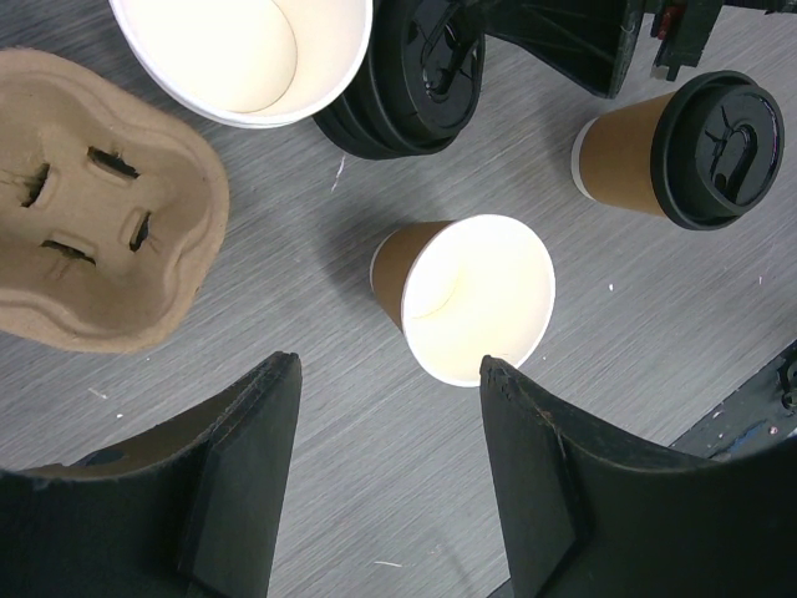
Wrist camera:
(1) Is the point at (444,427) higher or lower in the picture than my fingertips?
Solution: Lower
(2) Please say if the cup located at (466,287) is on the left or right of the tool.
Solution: Right
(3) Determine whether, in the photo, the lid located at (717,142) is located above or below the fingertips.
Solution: Above
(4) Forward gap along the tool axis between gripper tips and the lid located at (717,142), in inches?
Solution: 6.1 in
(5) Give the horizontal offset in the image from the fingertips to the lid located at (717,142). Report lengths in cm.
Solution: Right: 18.0 cm
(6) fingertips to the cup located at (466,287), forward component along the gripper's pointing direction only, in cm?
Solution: 13.2 cm
